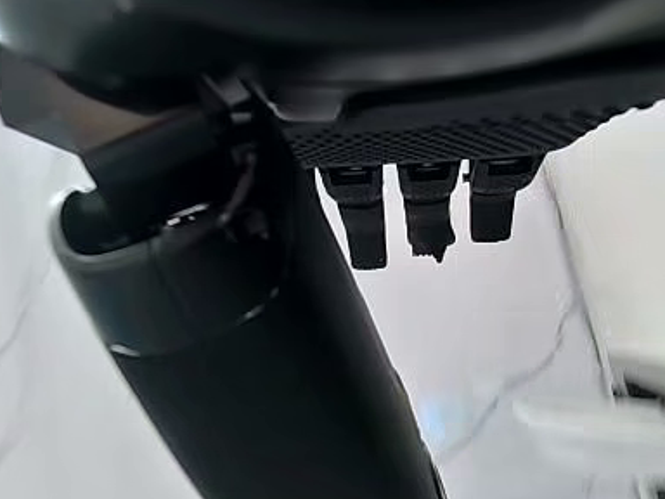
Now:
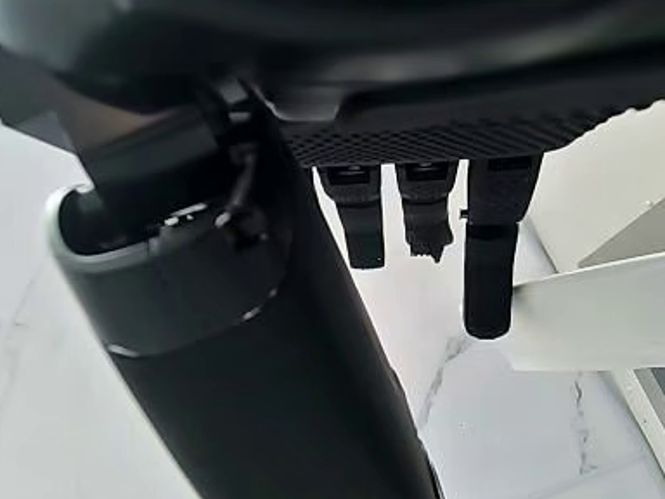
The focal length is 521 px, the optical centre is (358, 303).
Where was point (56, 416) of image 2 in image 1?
hidden
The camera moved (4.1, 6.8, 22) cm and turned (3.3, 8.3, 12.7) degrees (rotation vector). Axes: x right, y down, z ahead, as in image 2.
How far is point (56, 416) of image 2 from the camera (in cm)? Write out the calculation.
In image 1: hidden, so can't triangulate
Depth by eye ≈ 57.4 cm
